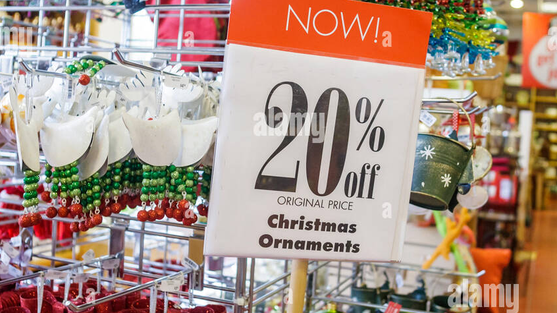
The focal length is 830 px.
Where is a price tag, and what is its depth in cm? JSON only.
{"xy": [317, 126], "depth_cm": 77.2}
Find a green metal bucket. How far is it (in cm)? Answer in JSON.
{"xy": [437, 170], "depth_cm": 95.1}
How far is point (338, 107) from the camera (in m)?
0.773
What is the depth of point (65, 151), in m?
0.786
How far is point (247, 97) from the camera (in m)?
0.751
